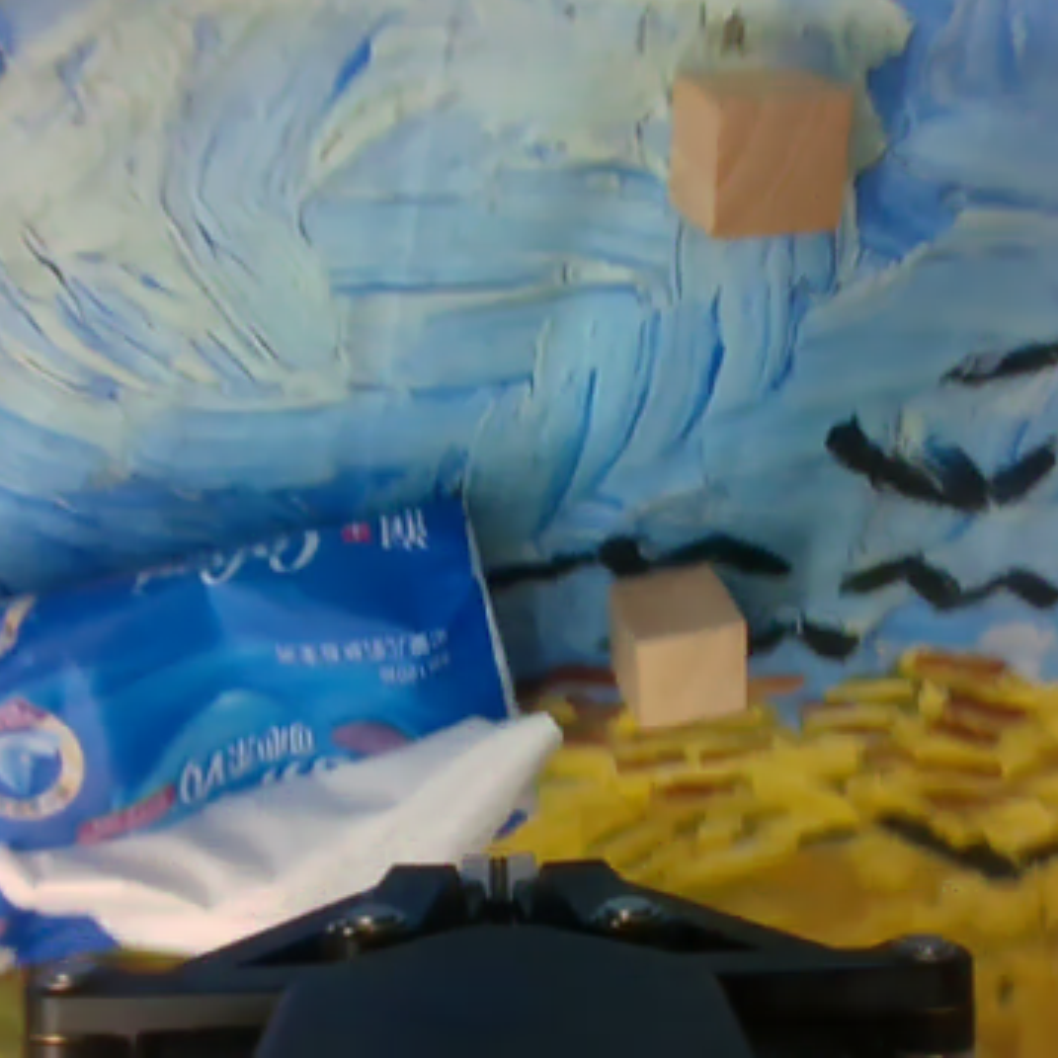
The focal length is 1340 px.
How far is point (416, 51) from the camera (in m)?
0.283
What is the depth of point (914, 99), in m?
0.314
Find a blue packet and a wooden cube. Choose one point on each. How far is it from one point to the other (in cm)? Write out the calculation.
Blue packet: pixel (96, 703), depth: about 30.0 cm
Wooden cube: pixel (763, 122), depth: about 27.9 cm
Gap across the image: about 19.1 cm
Depth gap = 30.0 - 27.9 = 2.1 cm
Straight-line distance = sqrt(gap across the image^2 + depth gap^2) = sqrt(19.1^2 + 2.1^2) = 19.2 cm
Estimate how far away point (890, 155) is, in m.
0.320
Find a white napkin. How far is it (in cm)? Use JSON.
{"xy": [191, 884], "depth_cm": 29.8}
